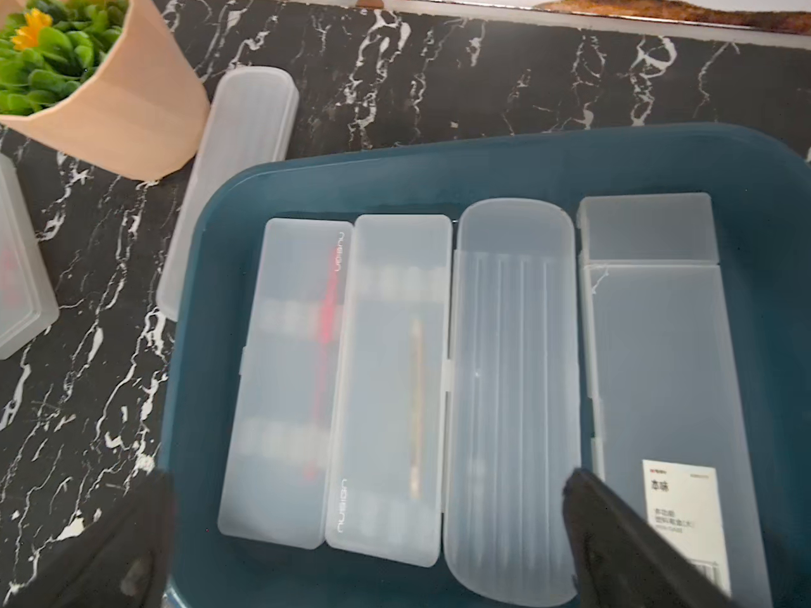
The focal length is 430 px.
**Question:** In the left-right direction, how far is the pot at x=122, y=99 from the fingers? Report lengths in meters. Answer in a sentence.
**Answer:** Laterally, the pot at x=122, y=99 lies away from the gripper tips by 0.167 meters to the left.

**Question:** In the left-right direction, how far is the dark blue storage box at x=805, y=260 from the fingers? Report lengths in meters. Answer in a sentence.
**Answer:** Laterally, the dark blue storage box at x=805, y=260 lies away from the gripper tips by 0.214 meters to the right.

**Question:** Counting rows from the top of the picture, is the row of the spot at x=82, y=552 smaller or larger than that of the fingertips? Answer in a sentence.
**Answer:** The row number is larger for the spot at x=82, y=552.

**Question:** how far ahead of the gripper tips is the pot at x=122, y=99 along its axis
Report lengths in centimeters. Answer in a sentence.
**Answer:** Only counting the approach direction, the pot at x=122, y=99 is forward of the fingertip plane by 23.2 centimeters.

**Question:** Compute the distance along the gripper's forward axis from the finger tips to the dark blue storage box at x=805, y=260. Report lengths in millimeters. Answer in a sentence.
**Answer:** Along the tool axis, the dark blue storage box at x=805, y=260 sits beyond the tool tip by 124 millimeters.

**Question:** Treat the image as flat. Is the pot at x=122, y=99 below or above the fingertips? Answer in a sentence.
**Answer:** The pot at x=122, y=99 appears above the fingertips in the image.

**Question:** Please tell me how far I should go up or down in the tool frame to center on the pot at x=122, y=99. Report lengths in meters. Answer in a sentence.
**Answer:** In the gripper frame, the vertical correction needed to align with the pot at x=122, y=99 is 0.044 meters up.

